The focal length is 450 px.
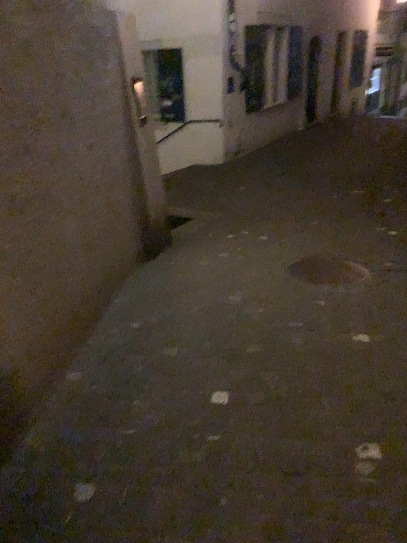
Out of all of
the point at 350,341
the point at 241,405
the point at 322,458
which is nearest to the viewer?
the point at 322,458

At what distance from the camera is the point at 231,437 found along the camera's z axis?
2033mm

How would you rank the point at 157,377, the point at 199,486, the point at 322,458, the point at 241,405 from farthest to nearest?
the point at 157,377, the point at 241,405, the point at 322,458, the point at 199,486

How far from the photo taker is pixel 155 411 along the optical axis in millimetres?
2213

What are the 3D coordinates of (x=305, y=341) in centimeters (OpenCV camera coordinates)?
(66, 49, 290)

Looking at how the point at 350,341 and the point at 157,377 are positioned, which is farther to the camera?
the point at 350,341

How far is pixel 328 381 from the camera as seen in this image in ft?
8.09

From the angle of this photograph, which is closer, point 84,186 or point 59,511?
point 59,511

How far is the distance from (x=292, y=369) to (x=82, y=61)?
2339 millimetres

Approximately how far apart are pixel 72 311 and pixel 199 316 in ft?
3.08

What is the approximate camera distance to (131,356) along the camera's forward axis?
2.72 m

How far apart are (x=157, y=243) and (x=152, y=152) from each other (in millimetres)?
964

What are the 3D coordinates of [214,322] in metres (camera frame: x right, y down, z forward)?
(0.08, 0.40, 3.16)

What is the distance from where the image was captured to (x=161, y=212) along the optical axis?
4836mm

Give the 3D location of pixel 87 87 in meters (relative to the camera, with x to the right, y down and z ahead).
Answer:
(-0.78, -1.20, 3.03)

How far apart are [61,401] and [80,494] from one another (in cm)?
65

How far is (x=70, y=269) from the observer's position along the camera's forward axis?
2.69 metres

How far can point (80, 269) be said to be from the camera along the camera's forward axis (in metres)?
2.88

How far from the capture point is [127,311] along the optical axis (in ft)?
10.9

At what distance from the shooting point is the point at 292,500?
1703 millimetres

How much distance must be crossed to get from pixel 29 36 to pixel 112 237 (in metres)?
1.74

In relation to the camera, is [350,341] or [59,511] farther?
[350,341]

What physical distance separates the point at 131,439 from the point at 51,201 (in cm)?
128
